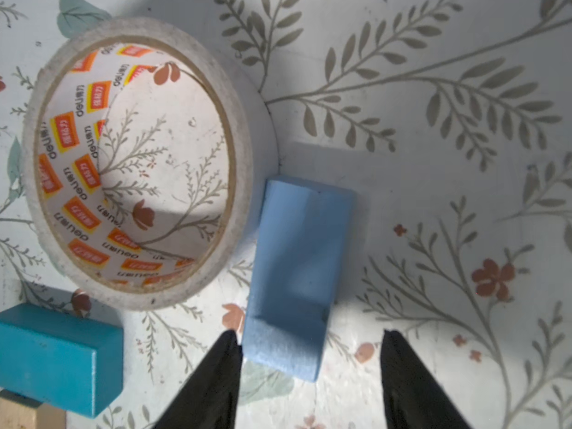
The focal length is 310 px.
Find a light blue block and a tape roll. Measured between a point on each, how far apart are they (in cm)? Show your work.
Light blue block: at (300, 265), depth ≈ 10.2 cm
Tape roll: at (143, 168), depth ≈ 13.2 cm
Difference across the image ≈ 7.4 cm
Depth difference = 13.2 - 10.2 = 3.0 cm
Straight-line distance = √(difference across the image² + depth difference²) = √(7.4² + 3.0²) = 8.0 cm
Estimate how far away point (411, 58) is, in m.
0.105
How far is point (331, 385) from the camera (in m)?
0.120
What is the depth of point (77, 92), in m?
0.118
